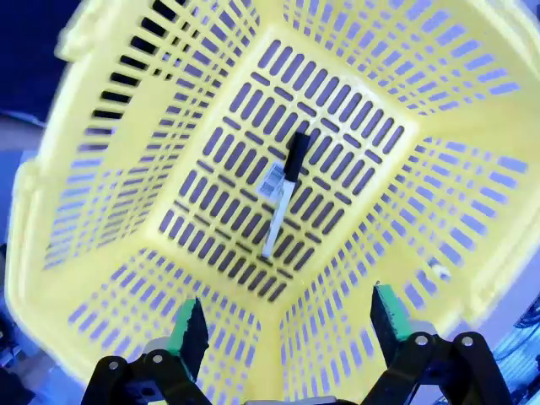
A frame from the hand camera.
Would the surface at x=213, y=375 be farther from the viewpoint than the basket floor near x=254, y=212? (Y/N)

N

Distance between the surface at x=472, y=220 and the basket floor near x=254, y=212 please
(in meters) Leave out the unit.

0.216

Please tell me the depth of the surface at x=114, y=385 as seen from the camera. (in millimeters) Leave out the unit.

78

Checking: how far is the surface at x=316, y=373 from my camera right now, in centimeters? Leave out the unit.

21.7

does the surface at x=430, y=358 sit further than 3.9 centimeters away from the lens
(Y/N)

Y

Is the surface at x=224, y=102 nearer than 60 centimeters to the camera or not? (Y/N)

Y

